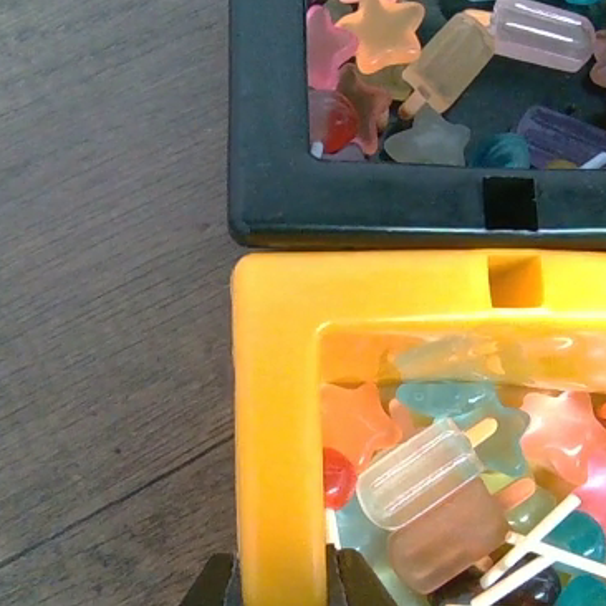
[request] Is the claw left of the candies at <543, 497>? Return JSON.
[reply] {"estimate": true}
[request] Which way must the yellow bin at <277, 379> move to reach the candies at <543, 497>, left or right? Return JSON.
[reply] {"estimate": "right"}
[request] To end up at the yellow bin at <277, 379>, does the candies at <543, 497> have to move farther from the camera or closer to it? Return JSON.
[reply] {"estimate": "closer"}
